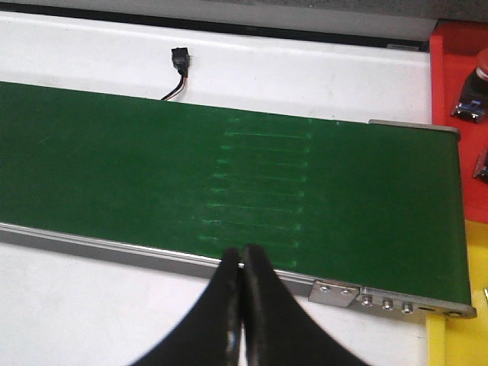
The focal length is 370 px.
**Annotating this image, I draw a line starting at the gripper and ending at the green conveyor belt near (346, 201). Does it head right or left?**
Right

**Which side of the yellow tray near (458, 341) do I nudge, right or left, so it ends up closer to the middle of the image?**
Right

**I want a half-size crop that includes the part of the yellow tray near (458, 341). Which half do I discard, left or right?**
Left

